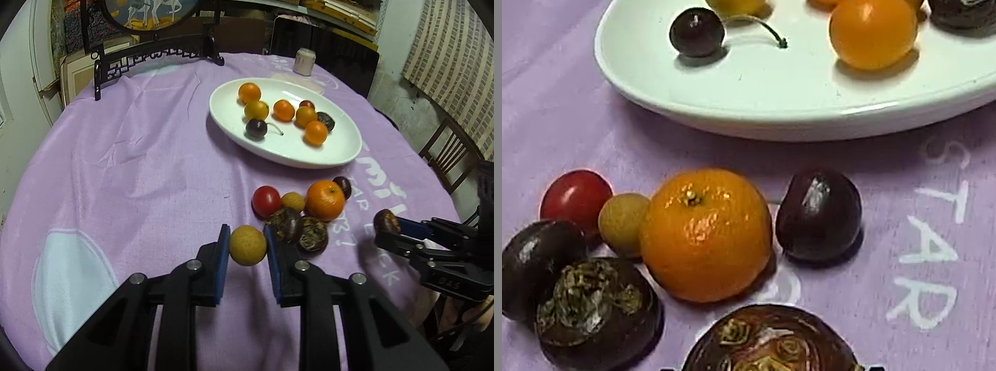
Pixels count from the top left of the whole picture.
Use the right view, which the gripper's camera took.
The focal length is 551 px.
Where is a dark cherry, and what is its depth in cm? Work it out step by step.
Pixel: (819, 215)
Edge pixels: (816, 169), (820, 267)
Span in the image = sqrt((820 - 816)^2 + (267 - 169)^2) = 98 px
Physical span ≈ 3.2 cm
Depth = focal length * physical span / span in the image = 551 * 3.2 / 98 = 18.0 cm
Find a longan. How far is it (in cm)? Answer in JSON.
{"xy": [622, 222], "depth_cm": 19.7}
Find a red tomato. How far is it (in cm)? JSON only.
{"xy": [575, 197], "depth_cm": 20.6}
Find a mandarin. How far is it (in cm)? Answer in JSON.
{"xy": [705, 235], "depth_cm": 16.8}
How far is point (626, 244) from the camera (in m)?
0.197
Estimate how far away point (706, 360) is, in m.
0.113
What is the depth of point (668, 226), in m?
0.172
